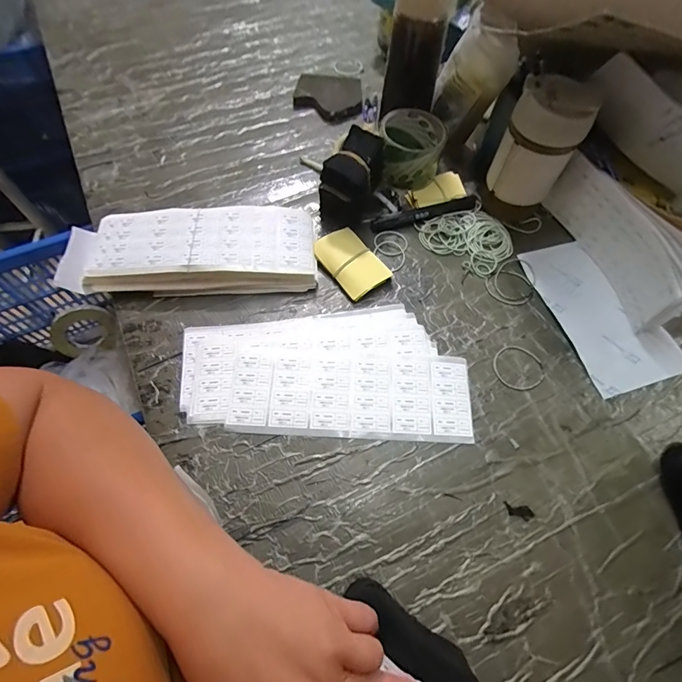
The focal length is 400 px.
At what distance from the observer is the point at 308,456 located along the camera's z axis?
15.82 inches

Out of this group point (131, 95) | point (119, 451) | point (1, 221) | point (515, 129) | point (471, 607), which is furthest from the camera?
point (1, 221)

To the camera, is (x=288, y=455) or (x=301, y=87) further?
(x=301, y=87)

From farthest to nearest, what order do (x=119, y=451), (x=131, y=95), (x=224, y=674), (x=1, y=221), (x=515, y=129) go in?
(x=1, y=221) → (x=131, y=95) → (x=515, y=129) → (x=119, y=451) → (x=224, y=674)

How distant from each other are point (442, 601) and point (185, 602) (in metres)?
0.225

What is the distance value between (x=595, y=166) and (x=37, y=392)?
0.588 m

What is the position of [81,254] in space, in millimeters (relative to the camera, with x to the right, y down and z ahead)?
(-300, -100, 463)

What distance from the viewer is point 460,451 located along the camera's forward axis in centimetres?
40.8

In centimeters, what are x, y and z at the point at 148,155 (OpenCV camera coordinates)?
(-27.6, -26.6, 57.2)

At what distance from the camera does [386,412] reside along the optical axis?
0.422 metres

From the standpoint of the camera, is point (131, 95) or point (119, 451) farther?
point (131, 95)

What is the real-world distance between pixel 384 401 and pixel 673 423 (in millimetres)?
309

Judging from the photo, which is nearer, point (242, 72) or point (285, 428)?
point (285, 428)

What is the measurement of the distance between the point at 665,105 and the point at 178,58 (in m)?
0.711

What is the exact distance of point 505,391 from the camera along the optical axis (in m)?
0.438

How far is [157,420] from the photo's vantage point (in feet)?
1.342

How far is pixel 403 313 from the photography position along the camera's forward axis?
0.477 m

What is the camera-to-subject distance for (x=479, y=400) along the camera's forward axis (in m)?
0.432

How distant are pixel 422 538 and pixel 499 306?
0.278 meters

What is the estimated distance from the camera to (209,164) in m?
0.575

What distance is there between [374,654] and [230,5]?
0.996m

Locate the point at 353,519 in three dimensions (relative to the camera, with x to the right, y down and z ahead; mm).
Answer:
(12, 168, 376)

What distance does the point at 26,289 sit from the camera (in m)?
0.780
